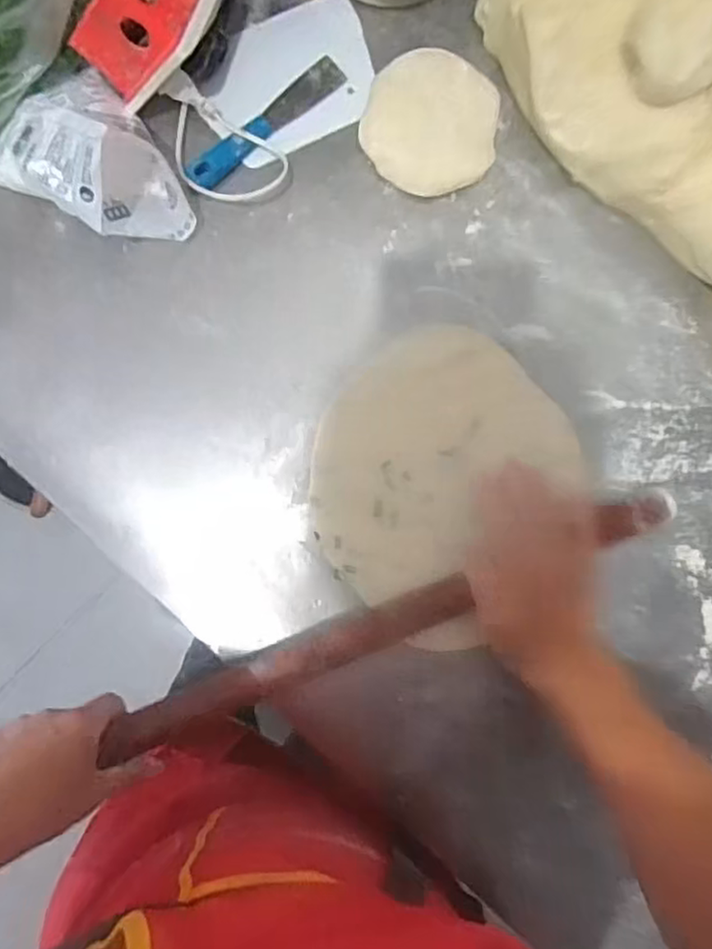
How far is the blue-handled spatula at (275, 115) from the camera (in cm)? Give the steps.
Edge pixels: (193, 183), (337, 65)
Real span: about 14.2 cm
Span in the image = sqrt((337 - 193)^2 + (183 - 65)^2) = 186 px
Focal length: about 640 px
Distance = focal length * real span / span in the image = 640 * 14.2 / 186 = 48.9 cm
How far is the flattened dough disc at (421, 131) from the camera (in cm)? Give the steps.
Edge pixels: (426, 47), (426, 198)
Real span: about 11.8 cm
Span in the image = 198 - 47 = 151 px
Distance = focal length * real span / span in the image = 640 * 11.8 / 151 = 50.0 cm
